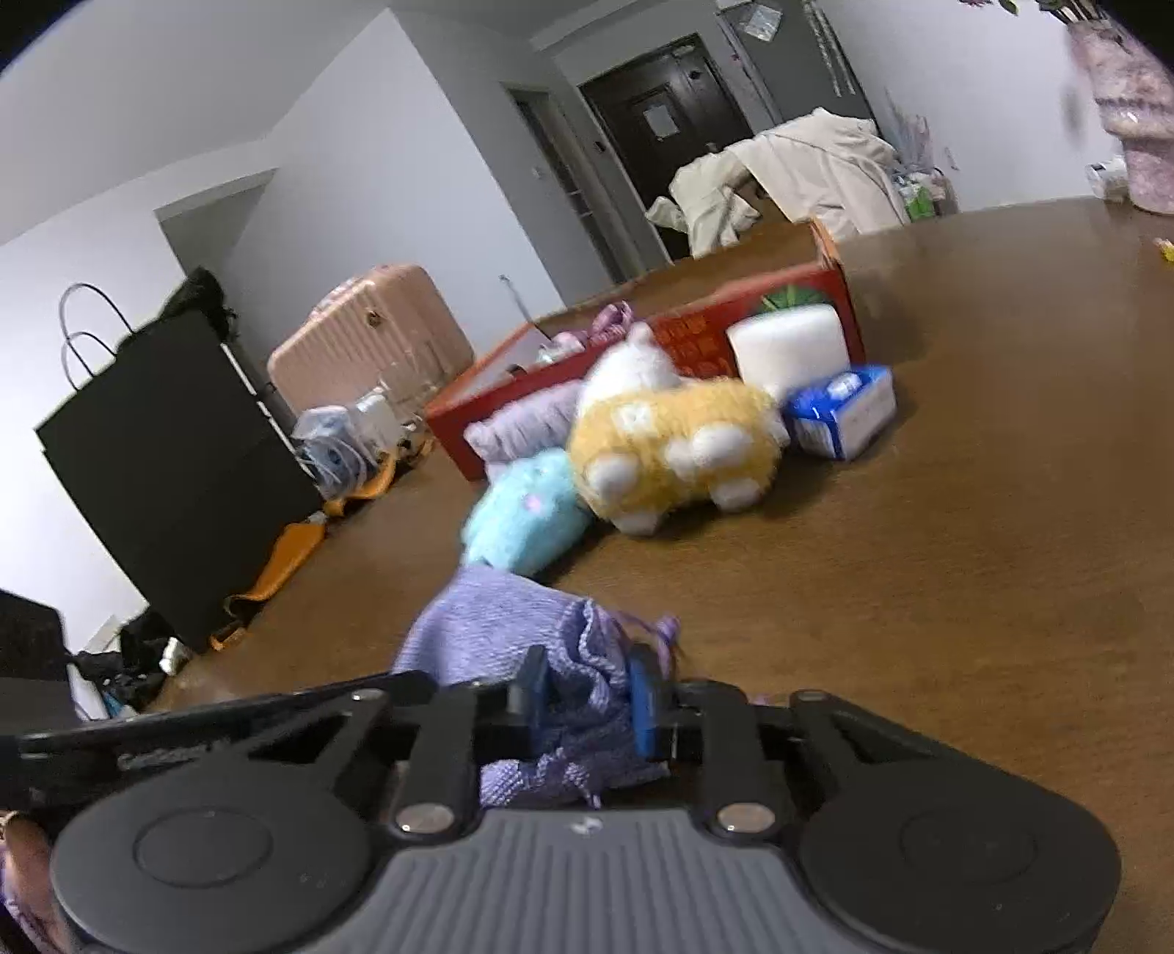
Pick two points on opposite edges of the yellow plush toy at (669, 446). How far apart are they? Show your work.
Actual span ≈ 8.0 cm
Edge pixels: (623, 531), (706, 381)
Apparent span = √((706 − 623)² + (531 − 381)²) = 171 px
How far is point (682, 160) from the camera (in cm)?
379.4
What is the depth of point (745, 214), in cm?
102.3
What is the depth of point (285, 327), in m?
3.428
